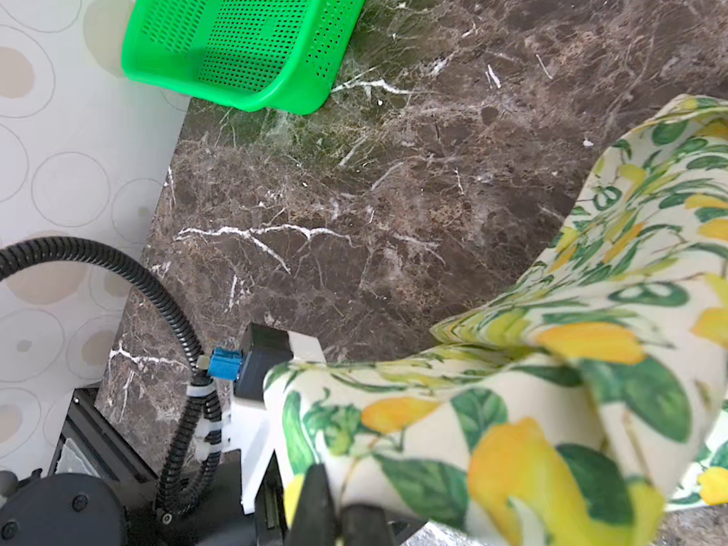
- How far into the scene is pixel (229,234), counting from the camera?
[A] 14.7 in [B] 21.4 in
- [B] 21.4 in
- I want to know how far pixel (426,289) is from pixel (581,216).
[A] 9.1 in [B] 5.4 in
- [B] 5.4 in
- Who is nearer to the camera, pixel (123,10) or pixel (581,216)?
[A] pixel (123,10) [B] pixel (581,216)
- [B] pixel (581,216)
